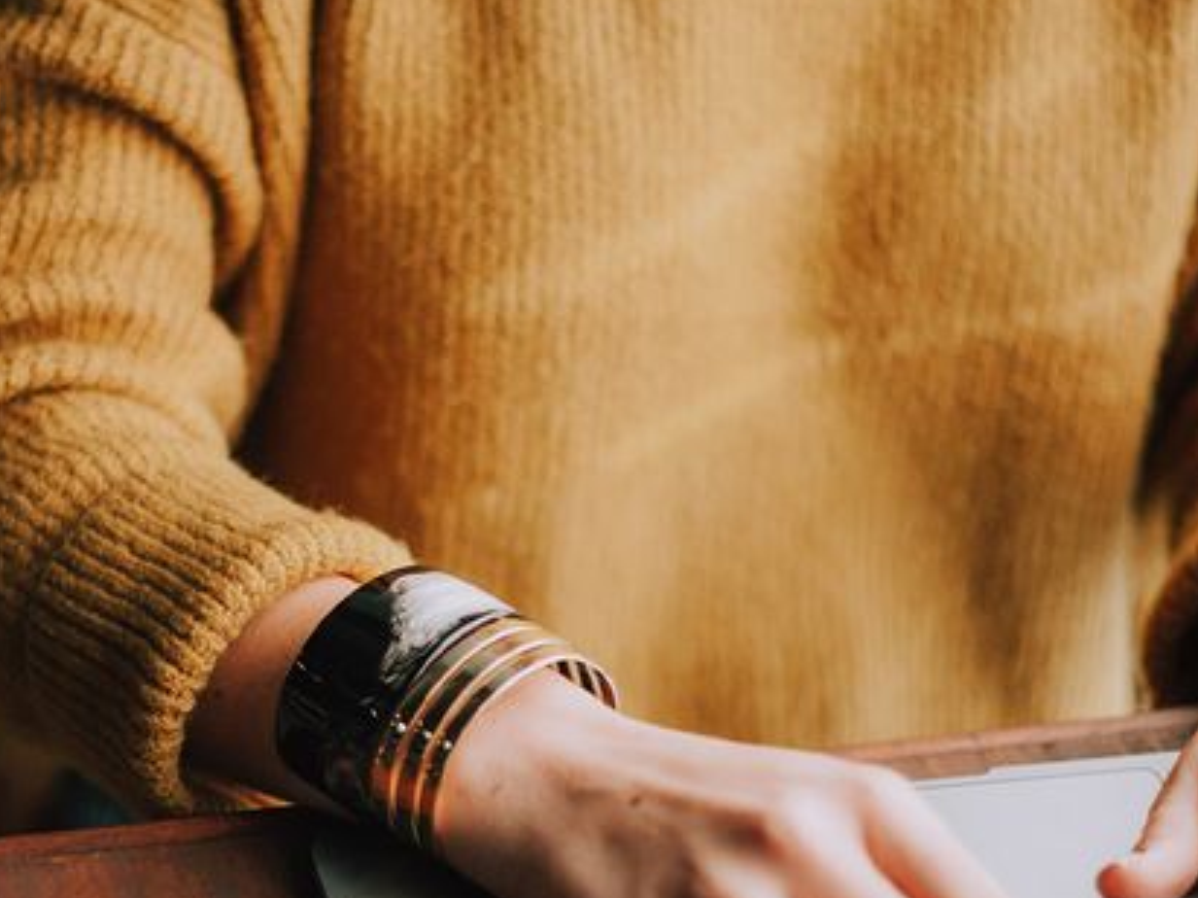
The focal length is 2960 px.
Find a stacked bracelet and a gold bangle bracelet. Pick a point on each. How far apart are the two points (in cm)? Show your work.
Stacked bracelet: pixel (409, 692), depth ~ 72.9 cm
Gold bangle bracelet: pixel (453, 721), depth ~ 72.5 cm
Offset in the image plane ~ 1.3 cm
Depth offset = 72.9 - 72.5 = 0.4 cm
Total distance = sqrt(offset in the image plane**2 + depth offset**2) = sqrt(1.3**2 + 0.4**2) = 1.4 cm
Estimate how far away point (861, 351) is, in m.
1.014
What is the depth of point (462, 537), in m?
0.979
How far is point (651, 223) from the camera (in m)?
0.937
